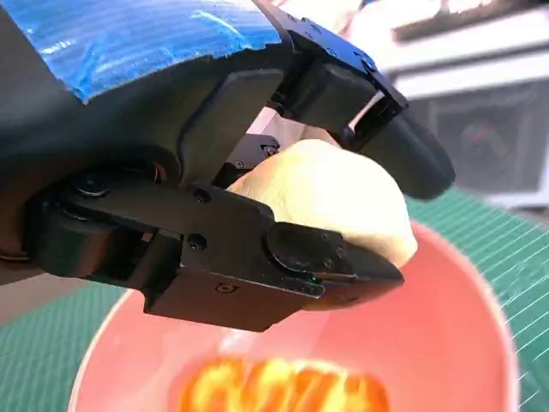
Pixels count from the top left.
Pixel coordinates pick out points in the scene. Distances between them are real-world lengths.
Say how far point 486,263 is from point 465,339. 15.3 cm
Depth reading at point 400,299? 20.7 cm
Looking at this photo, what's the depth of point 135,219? 6.1 cm
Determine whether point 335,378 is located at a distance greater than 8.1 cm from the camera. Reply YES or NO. YES
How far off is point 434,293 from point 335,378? 7.3 cm
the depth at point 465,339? 16.4 cm
